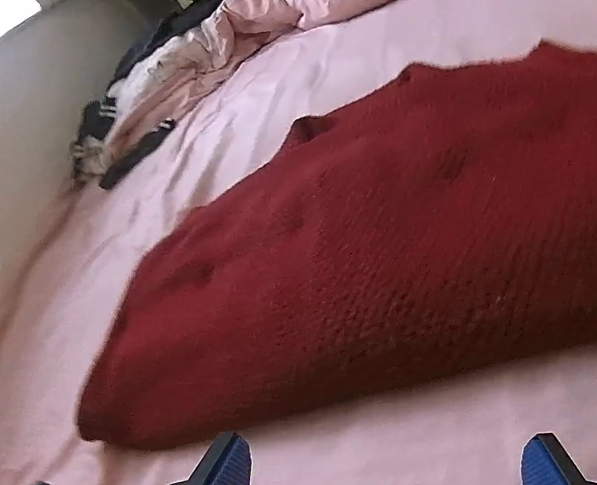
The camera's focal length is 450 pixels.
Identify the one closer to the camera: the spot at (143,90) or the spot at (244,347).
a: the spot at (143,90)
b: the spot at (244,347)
b: the spot at (244,347)
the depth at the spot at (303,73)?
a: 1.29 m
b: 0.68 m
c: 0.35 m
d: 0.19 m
b: 0.68 m
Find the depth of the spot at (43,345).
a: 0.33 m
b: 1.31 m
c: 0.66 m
c: 0.66 m
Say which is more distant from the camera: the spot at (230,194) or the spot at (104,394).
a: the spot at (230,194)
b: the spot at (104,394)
a: the spot at (230,194)
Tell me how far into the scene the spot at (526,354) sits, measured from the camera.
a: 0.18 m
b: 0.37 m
a: 0.18 m
